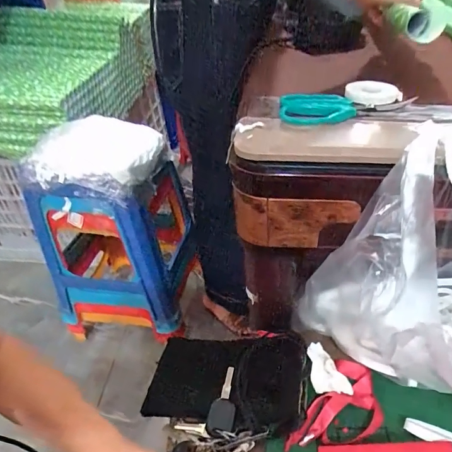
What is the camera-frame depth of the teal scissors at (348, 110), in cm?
42.3
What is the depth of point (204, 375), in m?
0.439
